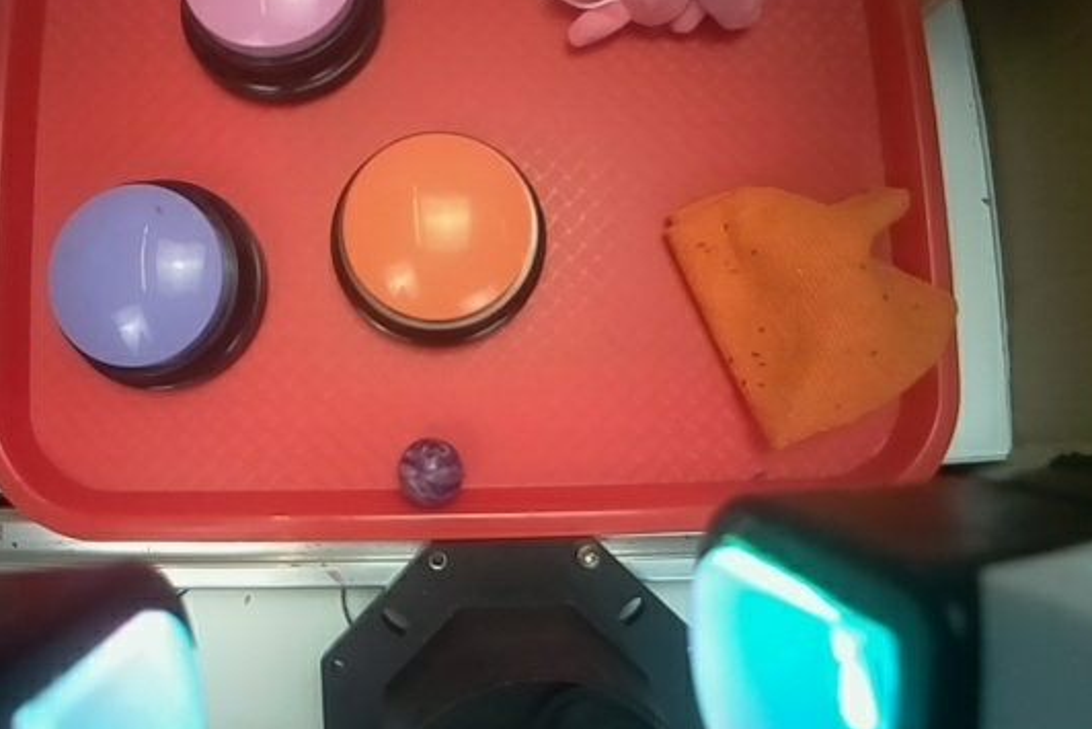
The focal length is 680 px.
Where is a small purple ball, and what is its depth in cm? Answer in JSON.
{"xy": [430, 467], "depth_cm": 26.0}
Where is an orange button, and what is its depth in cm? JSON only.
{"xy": [438, 239], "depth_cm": 25.0}
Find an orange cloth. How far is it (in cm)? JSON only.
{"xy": [811, 309], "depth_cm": 26.3}
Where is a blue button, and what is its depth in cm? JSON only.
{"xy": [148, 278], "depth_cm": 25.0}
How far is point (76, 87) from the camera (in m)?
0.286
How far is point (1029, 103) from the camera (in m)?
0.278
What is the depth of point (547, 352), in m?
0.285
